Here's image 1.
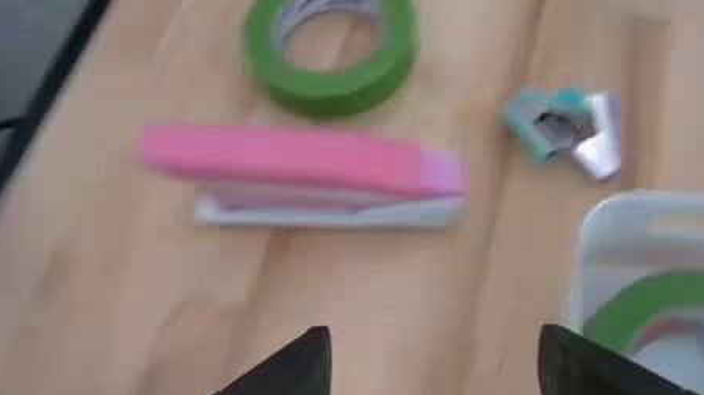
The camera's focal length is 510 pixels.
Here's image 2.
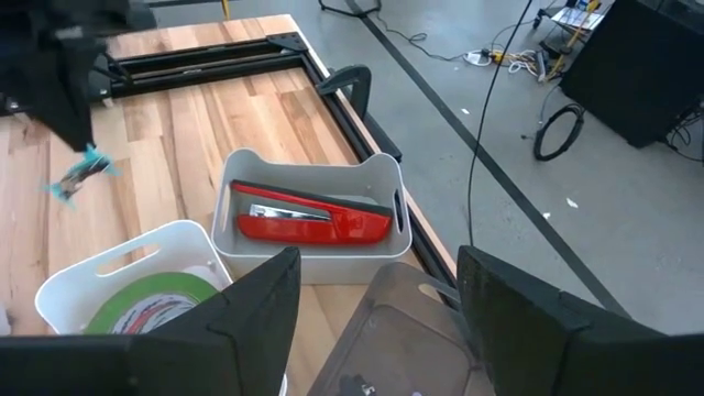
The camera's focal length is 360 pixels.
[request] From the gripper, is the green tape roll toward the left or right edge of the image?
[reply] left
